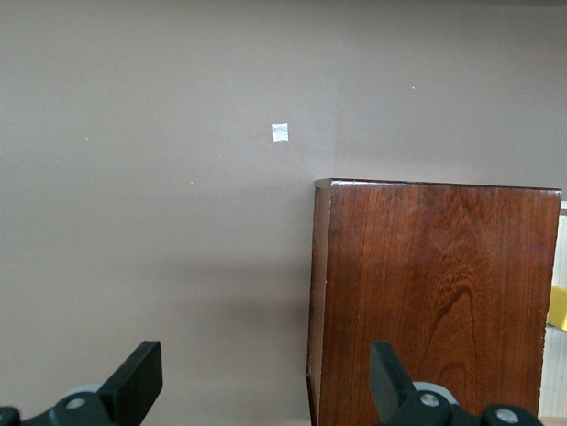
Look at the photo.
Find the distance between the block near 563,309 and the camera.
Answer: Somewhere near 443 mm.
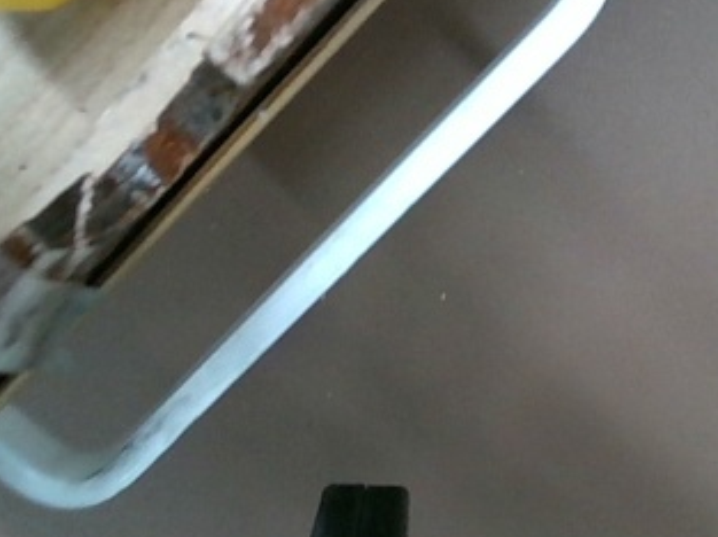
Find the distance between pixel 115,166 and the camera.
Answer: Somewhere near 148 mm.
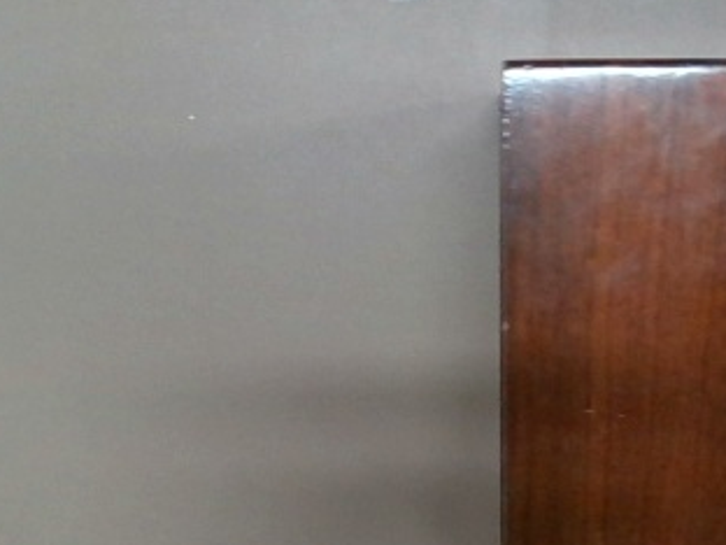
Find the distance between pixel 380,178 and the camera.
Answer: Somewhere near 595 mm.
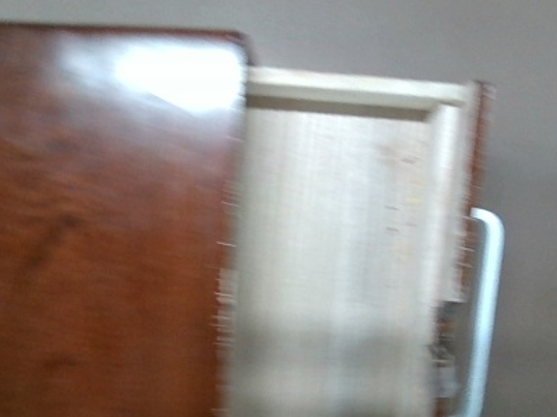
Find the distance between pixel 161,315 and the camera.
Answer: Somewhere near 329 mm.
